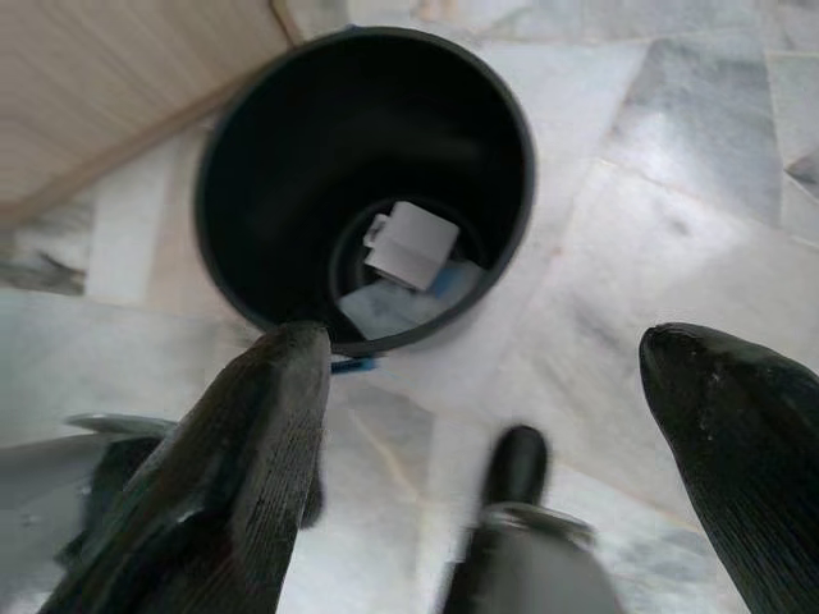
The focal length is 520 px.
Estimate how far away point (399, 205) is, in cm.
67.4
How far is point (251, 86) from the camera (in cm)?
44.3
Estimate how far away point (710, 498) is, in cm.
7.8
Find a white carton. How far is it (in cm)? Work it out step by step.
Position in the image: (412, 247)
Endpoints: (391, 279), (425, 210)
Apparent size = √((425 − 391)² + (279 − 210)²) = 77 px
True size ≈ 10.2 cm
Depth = focal length × true size ÷ apparent size = 520 × 10.2 ÷ 77 = 68.9 cm
